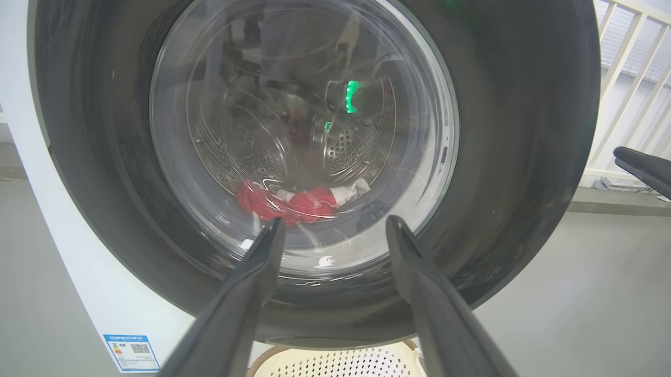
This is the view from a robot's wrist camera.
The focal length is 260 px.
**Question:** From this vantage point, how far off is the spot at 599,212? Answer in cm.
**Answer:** 142.0

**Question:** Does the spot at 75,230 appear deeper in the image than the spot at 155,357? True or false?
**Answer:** false

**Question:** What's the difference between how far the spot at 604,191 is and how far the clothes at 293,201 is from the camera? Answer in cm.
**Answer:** 110.6

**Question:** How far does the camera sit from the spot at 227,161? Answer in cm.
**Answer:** 35.3

